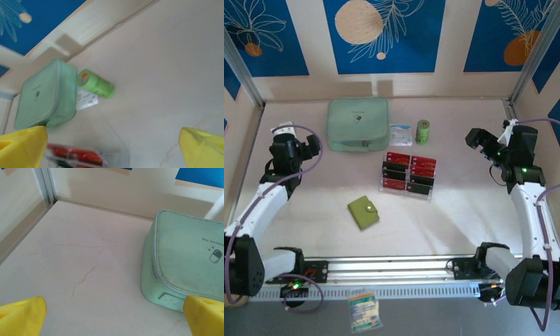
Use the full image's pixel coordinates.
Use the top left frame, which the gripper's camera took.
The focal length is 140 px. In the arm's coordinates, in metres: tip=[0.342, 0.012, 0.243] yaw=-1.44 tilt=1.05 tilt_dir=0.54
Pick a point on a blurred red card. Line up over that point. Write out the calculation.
Blurred red card: at (77, 156)
Where the gripper would land: (180, 144)
Gap right in the picture ≈ -0.184 m
Gap up in the picture ≈ -0.022 m
Picture right, in the arm's axes = (cos(yaw), sin(yaw)) = (cos(-1.44), sin(-1.44)) = (0.130, -0.991)
Picture up, in the arm's axes = (-sin(yaw), cos(yaw)) = (0.991, 0.130)
Move = gap right × picture right + gap up × picture up = -0.184 × (0.130, -0.991) + (-0.022) × (0.991, 0.130) = (-0.046, 0.179) m
Goal = tip + move = (0.342, 0.012) + (-0.046, 0.179) = (0.296, 0.191) m
Length of the move = √((-0.046)² + 0.179²) = 0.185 m
Lined up to begin with (within 0.02 m)? 0.185 ≥ 0.02, so no
